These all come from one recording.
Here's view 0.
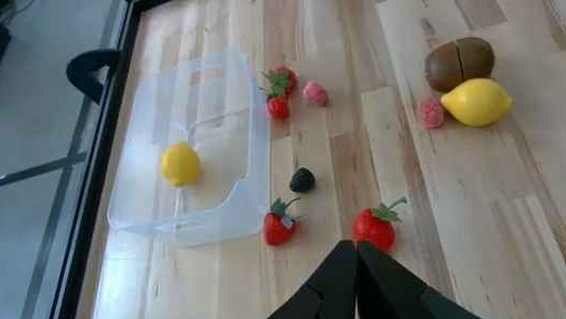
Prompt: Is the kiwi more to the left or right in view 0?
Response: right

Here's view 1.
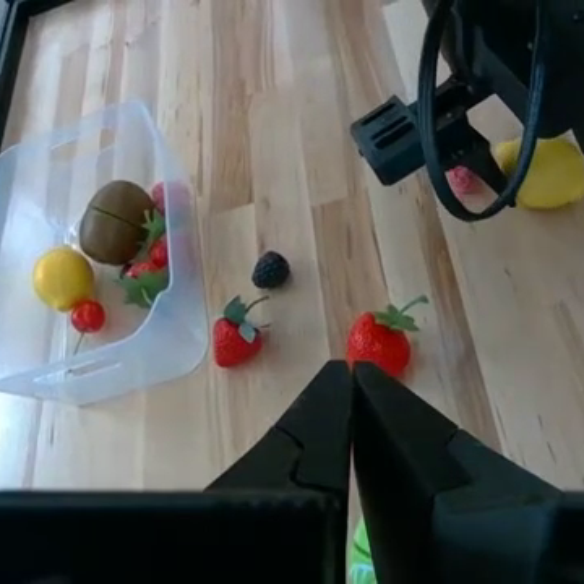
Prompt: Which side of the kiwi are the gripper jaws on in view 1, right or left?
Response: right

